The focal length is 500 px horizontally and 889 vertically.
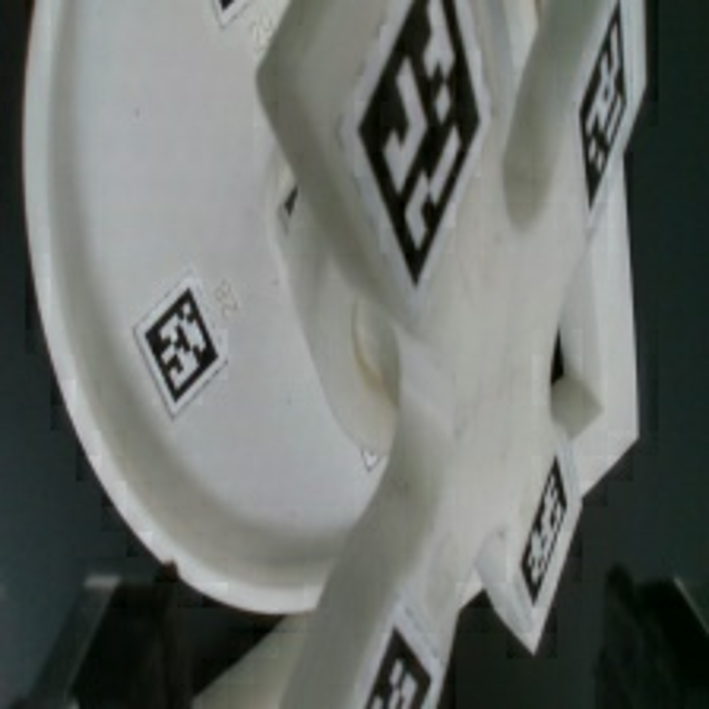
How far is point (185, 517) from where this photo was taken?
0.213 m

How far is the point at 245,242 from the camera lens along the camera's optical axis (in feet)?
0.677

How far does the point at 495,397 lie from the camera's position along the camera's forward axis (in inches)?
4.11

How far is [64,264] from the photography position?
0.603ft

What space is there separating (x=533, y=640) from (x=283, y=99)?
12.6cm

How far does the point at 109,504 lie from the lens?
0.212 metres

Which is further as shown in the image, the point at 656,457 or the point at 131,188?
the point at 656,457

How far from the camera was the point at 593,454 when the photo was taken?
252 millimetres

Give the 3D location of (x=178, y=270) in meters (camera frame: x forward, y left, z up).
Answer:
(0.200, 0.072, 0.018)

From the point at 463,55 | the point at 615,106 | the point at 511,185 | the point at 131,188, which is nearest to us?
the point at 463,55

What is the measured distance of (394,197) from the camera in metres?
0.072

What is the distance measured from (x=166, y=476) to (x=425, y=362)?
15.4 cm

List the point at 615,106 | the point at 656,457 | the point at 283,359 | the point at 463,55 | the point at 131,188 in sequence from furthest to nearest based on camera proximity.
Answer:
the point at 656,457
the point at 283,359
the point at 131,188
the point at 615,106
the point at 463,55

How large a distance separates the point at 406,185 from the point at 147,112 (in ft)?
0.474

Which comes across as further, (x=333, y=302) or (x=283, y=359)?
(x=283, y=359)

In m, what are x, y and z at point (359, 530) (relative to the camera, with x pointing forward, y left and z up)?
(0.099, 0.000, -0.020)

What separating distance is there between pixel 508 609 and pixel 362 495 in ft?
0.361

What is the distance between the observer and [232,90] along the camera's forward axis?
19.4 cm

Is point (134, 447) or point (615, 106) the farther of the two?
point (134, 447)

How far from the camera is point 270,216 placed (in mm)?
208

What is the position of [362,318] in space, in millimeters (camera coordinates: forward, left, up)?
(124, -1, 4)

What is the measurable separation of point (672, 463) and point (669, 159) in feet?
0.362

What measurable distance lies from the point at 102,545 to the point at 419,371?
0.579ft
